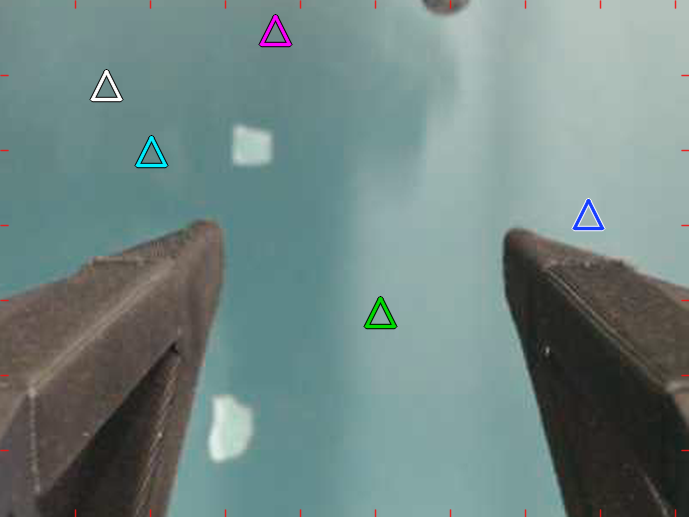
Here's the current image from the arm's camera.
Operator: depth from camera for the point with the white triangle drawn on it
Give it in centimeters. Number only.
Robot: 31.9
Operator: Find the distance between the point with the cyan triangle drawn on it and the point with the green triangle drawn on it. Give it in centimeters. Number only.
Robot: 7.9
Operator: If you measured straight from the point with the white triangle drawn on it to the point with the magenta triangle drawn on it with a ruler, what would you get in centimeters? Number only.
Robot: 5.3
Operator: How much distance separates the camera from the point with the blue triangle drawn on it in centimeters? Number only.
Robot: 31.9
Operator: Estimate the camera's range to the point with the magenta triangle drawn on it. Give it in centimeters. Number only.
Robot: 33.3
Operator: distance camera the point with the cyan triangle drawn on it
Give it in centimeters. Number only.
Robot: 31.3
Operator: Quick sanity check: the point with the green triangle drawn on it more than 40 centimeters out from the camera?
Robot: No
